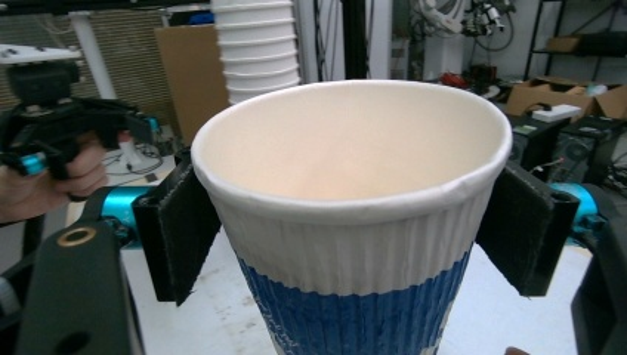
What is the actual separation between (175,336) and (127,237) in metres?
0.29

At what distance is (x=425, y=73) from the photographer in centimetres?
299.0

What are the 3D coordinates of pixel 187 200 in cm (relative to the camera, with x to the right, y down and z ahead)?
(-3.1, 0.6, 8.0)

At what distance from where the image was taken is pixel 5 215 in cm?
33.8

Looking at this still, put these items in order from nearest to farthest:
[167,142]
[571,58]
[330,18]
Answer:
[330,18] → [167,142] → [571,58]

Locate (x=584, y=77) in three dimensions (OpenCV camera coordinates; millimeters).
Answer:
(2259, -828, 2660)

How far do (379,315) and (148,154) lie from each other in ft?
8.25

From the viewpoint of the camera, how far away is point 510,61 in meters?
2.99

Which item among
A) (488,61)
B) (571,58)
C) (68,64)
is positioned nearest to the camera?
(68,64)

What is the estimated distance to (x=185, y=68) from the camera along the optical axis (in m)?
1.78

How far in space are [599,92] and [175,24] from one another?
262.5cm

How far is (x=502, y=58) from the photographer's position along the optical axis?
9.981 ft

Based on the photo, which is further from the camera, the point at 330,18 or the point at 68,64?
the point at 330,18

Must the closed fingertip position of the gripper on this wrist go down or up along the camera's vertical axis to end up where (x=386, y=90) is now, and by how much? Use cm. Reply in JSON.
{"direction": "up", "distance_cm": 3.4}

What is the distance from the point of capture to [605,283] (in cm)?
6.3

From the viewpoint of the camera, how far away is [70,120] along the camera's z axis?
0.32 m

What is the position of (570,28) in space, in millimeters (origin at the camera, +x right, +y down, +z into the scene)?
(2097, -1212, 2612)

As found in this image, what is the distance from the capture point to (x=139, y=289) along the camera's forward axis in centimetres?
36.8

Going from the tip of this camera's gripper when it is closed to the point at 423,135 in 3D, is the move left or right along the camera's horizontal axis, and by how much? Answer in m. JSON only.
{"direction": "right", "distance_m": 0.025}

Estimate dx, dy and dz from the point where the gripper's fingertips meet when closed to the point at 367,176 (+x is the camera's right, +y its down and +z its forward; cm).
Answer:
(1.0, -0.7, 0.2)

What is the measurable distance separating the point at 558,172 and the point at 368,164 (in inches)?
68.94

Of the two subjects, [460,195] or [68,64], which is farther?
[68,64]

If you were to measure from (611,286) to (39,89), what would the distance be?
402 millimetres

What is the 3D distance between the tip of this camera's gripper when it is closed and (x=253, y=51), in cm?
24.1

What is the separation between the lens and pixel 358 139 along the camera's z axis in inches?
4.28

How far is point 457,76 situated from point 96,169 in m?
3.00

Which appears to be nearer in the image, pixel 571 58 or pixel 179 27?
pixel 179 27
